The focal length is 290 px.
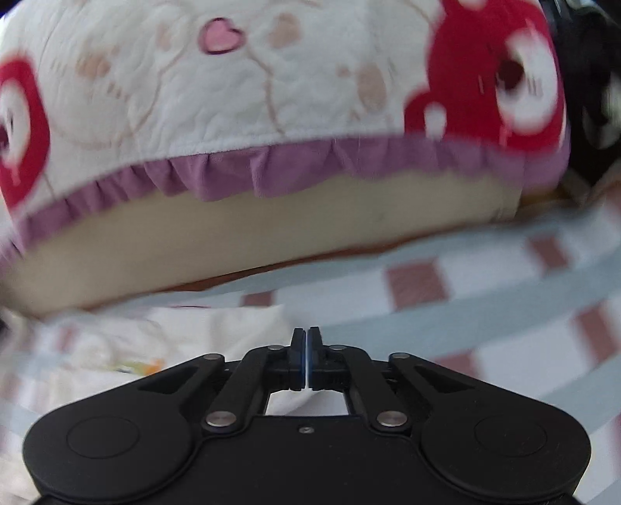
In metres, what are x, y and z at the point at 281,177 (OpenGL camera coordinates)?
(-0.024, 0.095, -0.289)

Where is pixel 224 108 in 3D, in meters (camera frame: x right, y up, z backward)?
(-0.077, 0.153, -0.236)

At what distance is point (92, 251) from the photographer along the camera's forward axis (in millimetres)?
371

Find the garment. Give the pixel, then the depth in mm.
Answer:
(174, 330), 301 mm

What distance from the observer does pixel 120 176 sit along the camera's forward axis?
0.28m

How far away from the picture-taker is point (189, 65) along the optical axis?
0.20 meters

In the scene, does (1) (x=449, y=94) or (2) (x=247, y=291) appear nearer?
(1) (x=449, y=94)

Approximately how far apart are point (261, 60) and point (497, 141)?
26.6 cm

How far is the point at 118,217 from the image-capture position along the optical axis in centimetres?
33.4

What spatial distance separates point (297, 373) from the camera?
92 millimetres

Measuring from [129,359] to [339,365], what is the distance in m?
0.30

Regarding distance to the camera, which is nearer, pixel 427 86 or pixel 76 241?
pixel 427 86

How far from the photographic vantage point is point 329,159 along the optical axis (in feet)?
0.94

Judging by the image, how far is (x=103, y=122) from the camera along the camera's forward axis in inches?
9.04

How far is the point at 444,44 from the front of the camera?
0.18 m

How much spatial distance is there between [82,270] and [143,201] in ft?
0.73

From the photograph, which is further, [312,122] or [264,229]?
[264,229]

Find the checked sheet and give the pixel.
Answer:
(484, 310)

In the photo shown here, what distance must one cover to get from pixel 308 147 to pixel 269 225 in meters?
0.12
